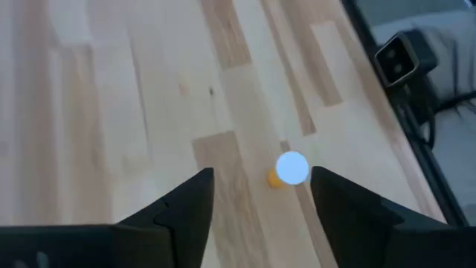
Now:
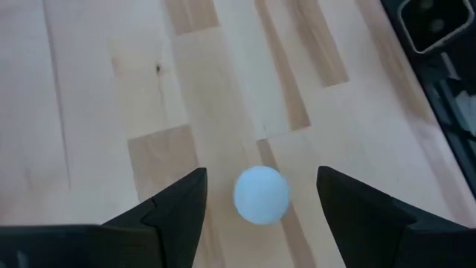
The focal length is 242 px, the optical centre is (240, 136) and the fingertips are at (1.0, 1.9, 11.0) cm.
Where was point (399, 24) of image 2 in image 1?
[376, 65]
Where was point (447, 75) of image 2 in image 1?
[409, 101]
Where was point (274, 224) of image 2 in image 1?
[295, 201]
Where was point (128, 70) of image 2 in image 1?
[190, 92]
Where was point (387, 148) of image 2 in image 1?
[369, 150]
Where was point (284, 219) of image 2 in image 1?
[301, 198]
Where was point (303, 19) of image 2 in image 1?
[310, 58]
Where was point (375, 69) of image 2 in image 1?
[360, 95]
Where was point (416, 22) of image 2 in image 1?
[386, 65]
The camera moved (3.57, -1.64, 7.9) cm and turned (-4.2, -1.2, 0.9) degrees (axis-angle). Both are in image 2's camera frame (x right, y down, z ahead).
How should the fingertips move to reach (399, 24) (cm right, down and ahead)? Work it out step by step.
Same point in image 1: (376, 65)
Lens distortion: small
Corrected for the turn = (376, 65) rotated by (4.2, 1.2, -0.9) degrees = (385, 42)
Parallax in y = 42 − 24 = 18 px
Pixels from centre = 42 − 136 = -94 px
Depth = (focal length × move down − pixels from centre × move ahead) / parallax = (242 × (-1.64) − (-94) × 7.9) / 18 = (-396.88 − (-742.6)) / 18 = 345.72 / 18 = 19.2 cm
Right of the camera ≈ 12.8 cm
Down from the camera ≈ -9.0 cm
Offset = (right, down, depth) − fingertips = (12.8, -9.0, 19.2) − (1.0, 1.9, 11.0) = (11.8, -10.9, 8.2) cm
If I closed now, would that point be between the fingertips? no
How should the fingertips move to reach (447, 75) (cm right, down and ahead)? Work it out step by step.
Same point in image 1: (409, 101)
Lens distortion: small
Corrected for the turn = (409, 101) rotated by (4.2, 1.2, -0.9) degrees = (418, 79)
Parallax in x = 418 − 447 = -29 px
Pixels from centre = 418 − 240 = 178 px
Depth = (focal length × move right − pixels from centre × move ahead) / parallax = (242 × 3.57 − 178 × 7.9) / (-29) = (863.94 − 1406.2) / (-29) = -542.26 / (-29) = 18.7 cm
Right of the camera ≈ 16.2 cm
Down from the camera ≈ -4.8 cm
Offset = (right, down, depth) − fingertips = (16.2, -4.8, 18.7) − (1.0, 1.9, 11.0) = (15.2, -6.7, 7.7) cm
If I closed now, would that point be between the fingertips? no
